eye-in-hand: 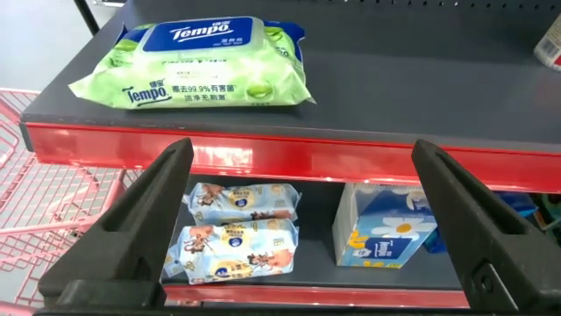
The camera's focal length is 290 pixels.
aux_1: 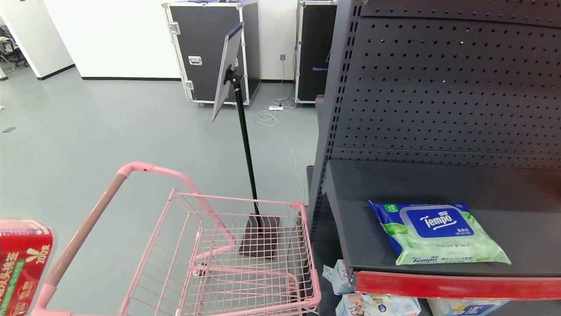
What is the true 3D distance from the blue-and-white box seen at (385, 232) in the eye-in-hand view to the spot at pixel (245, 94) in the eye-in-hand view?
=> Approx. 37.6 cm
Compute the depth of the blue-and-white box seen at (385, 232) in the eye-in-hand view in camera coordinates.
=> Approx. 50.0 cm
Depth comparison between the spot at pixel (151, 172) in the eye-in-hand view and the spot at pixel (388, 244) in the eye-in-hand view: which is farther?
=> The spot at pixel (388, 244) in the eye-in-hand view
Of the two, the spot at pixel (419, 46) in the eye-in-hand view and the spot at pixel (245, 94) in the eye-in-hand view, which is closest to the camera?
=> The spot at pixel (245, 94) in the eye-in-hand view
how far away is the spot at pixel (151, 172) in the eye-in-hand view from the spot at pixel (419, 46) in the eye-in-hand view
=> Approx. 38.7 cm
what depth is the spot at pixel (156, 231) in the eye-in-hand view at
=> Approx. 9.1 cm
